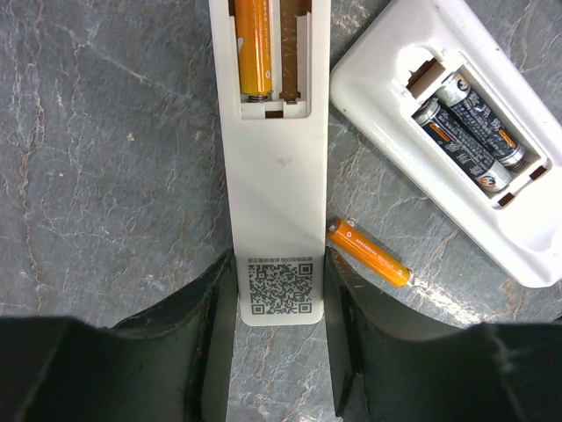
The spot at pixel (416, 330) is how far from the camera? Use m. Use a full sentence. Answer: The z-distance from the camera to the spot at pixel (416, 330) is 0.066 m.
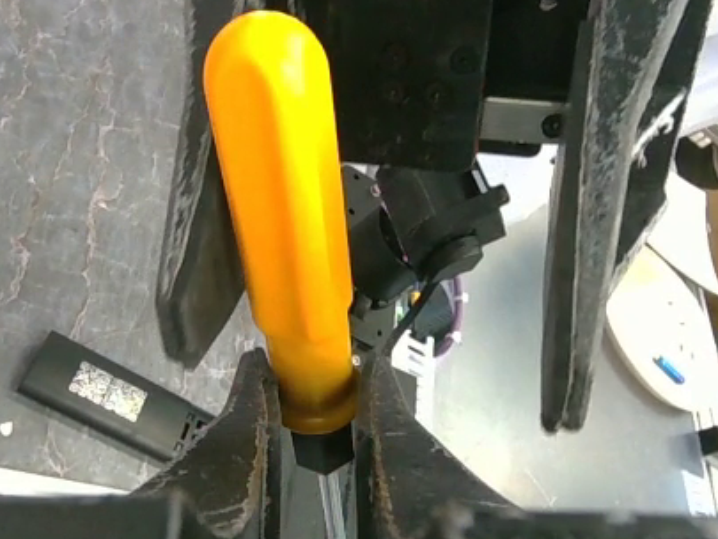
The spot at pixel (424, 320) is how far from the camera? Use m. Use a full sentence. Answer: The z-distance from the camera to the spot at pixel (424, 320) is 0.575 m.
